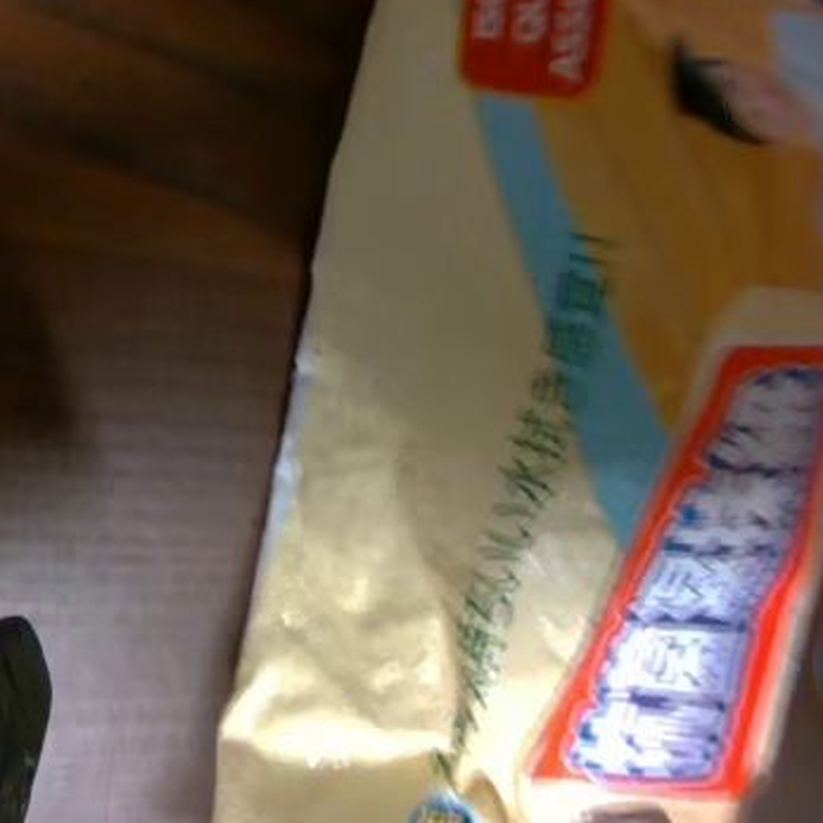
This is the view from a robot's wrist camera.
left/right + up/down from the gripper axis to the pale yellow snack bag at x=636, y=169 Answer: right 0.027 m and up 0.057 m
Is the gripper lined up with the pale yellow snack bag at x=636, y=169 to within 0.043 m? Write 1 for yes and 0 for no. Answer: 0
